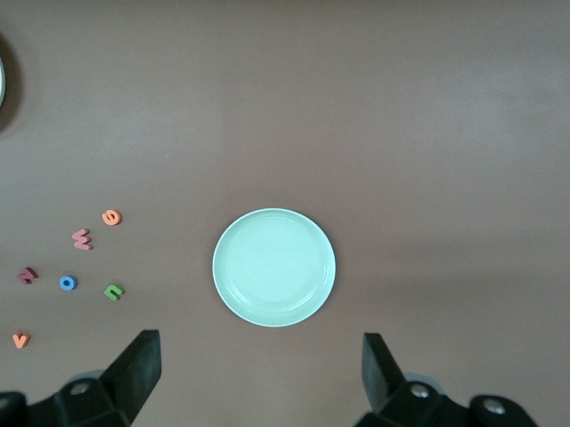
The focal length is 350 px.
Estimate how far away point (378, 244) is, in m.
0.573
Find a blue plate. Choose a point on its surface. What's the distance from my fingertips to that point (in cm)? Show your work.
Where the fingertips would meet: at (264, 340), depth ≈ 16.4 cm
Blue plate: at (273, 267), depth ≈ 57.7 cm
Forward = object depth - fingertip depth = 57.7 - 16.4 = 41.3 cm
Right of the fingertips ≈ -1.2 cm
Down from the fingertips ≈ 2.8 cm
Total distance = √(forward² + right² + down²) = √(41.3² + (-1.2)² + 2.8²) = 41.4 cm
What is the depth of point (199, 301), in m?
0.591
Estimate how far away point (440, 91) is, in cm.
54.0
